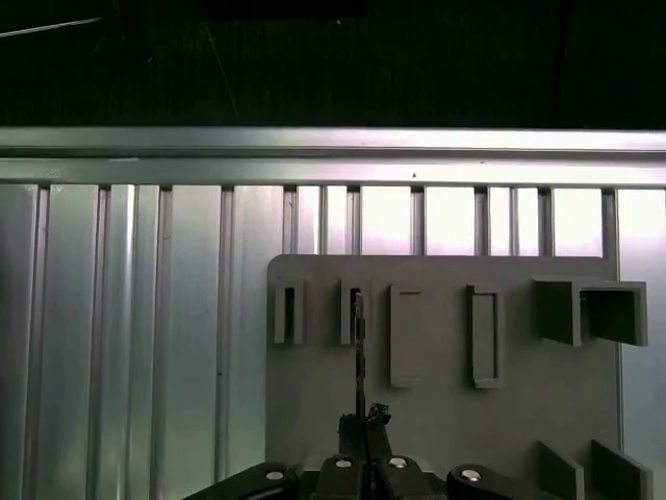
What's the distance from my viewpoint to the spot at (x=332, y=181)? Reply in plain English. The depth at the spot at (x=332, y=181) is 25.6 centimetres.
What distance is the spot at (x=110, y=71) from the camera at? Reply in plain English. Seen from the camera, the spot at (x=110, y=71) lies at a depth of 113.3 centimetres.
What's the depth to the spot at (x=92, y=103)? Reply in plain English. The spot at (x=92, y=103) is at a depth of 112.6 centimetres.
checking depth order, the spot at (x=401, y=213) or the spot at (x=444, y=57) nearer the camera? Reply in plain English. When the spot at (x=401, y=213) and the spot at (x=444, y=57) are compared by distance to the camera, the closer is the spot at (x=401, y=213).
What's the spatial distance between the spot at (x=92, y=103) and the spot at (x=332, y=181)? Reply in plain English. The spot at (x=92, y=103) and the spot at (x=332, y=181) are 115.5 centimetres apart.
Judging by depth only, is the spot at (x=198, y=446) nearer to the viewer than the spot at (x=660, y=108)? Write 1 for yes and 0 for no. 1
